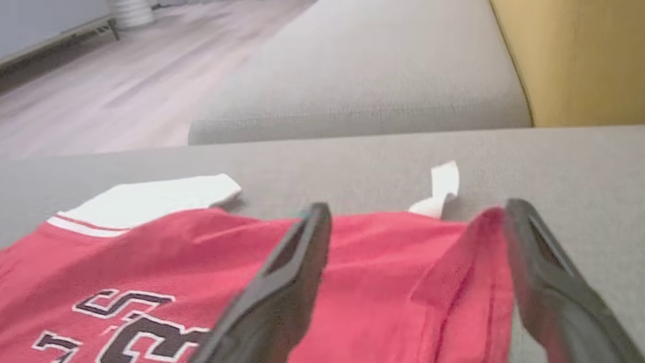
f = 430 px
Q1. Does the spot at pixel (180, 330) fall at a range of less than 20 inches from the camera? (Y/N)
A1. Y

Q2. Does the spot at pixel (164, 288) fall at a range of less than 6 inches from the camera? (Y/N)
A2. N

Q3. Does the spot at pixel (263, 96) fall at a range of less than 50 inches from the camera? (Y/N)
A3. Y

